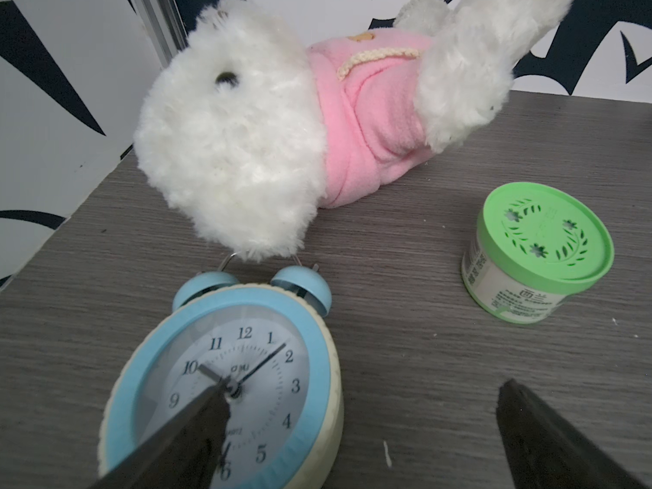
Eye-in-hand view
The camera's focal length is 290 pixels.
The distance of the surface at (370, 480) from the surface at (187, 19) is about 49.4 centimeters.
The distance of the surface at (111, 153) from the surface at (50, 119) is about 6.0 centimeters.
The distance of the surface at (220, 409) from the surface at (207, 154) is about 9.6 centimeters.
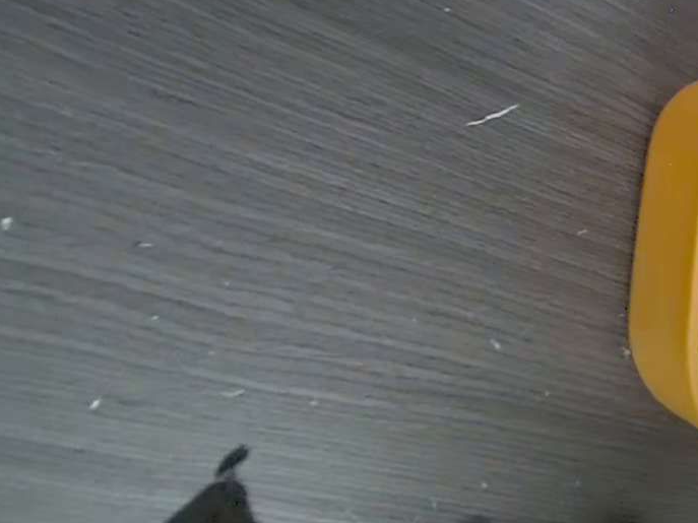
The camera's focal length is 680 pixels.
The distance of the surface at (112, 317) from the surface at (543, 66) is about 17.6 centimeters.
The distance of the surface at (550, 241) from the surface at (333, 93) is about 10.4 centimeters.
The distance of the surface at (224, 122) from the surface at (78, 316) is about 7.0 centimeters.
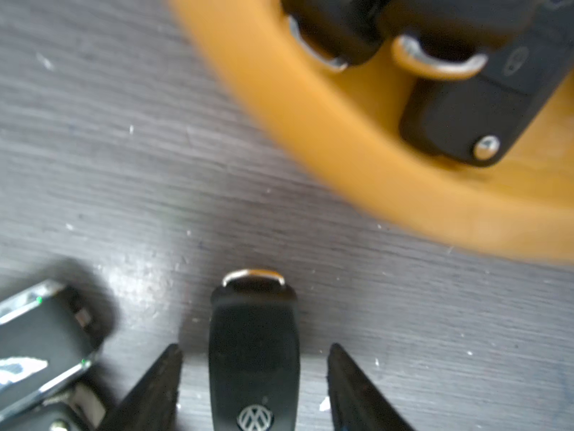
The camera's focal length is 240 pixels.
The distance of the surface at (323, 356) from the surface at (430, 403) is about 5.8 centimeters.
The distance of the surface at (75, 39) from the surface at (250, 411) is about 12.3 centimeters.
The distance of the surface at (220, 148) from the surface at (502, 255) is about 11.8 centimeters.
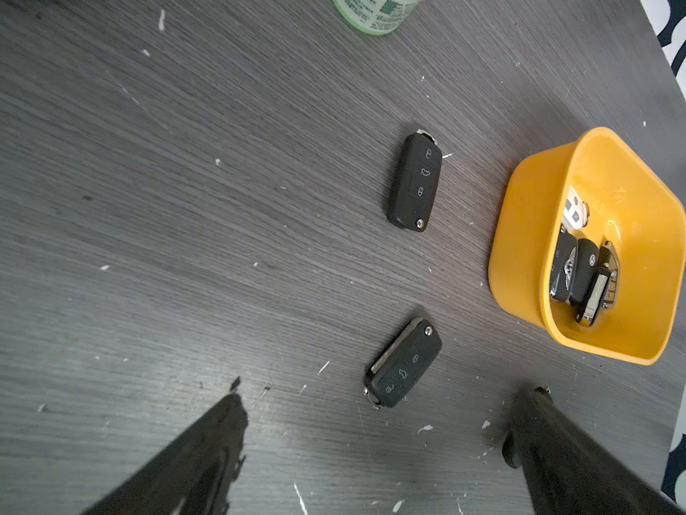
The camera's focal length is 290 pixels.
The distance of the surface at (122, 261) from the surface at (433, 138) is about 21.2 centimeters.
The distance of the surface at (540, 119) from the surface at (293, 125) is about 24.8 centimeters.
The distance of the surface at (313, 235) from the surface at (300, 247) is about 1.1 centimeters.
